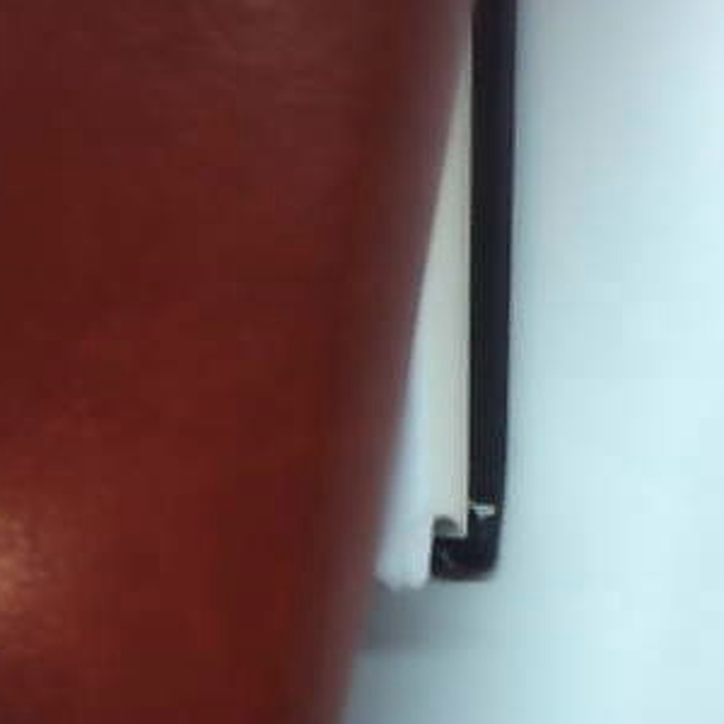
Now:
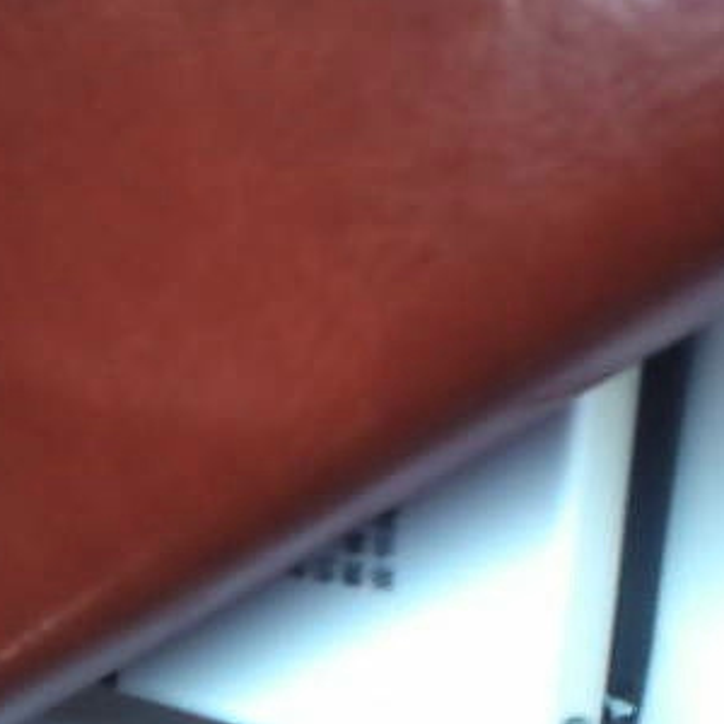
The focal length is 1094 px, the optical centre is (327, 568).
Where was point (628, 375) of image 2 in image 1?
[460, 187]
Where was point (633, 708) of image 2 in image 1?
[494, 510]
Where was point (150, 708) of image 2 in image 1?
hidden
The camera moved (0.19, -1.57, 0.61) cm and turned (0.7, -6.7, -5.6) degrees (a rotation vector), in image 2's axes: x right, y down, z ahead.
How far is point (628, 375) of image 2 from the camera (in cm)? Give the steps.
In image 1: (460, 187)
Lens distortion: small
With the camera's turn undone = (460, 187) rotated by (-0.7, 6.7, 5.6) degrees = (628, 215)
Parallax in y = 215 - 375 = -160 px
Pixels from centre = 215 - 568 = -353 px
Depth = (focal length * move down - pixels from centre * move ahead) / parallax = (1094 * (-1.57) - (-353) * 0.61) / (-160) = (-1717.58 - (-215.33)) / (-160) = -1502.25 / (-160) = 9.4 cm
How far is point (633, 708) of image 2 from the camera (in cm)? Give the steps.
In image 1: (494, 510)
Lens distortion: small
With the camera's turn undone = (494, 510) rotated by (-0.7, 6.7, 5.6) degrees = (632, 545)
Parallax in y = 545 - 708 = -163 px
Pixels from centre = 545 - 568 = -23 px
Depth = (focal length * move down - pixels from centre * move ahead) / parallax = (1094 * (-1.57) - (-23) * 0.61) / (-163) = (-1717.58 - (-14.03)) / (-163) = -1703.55 / (-163) = 10.5 cm
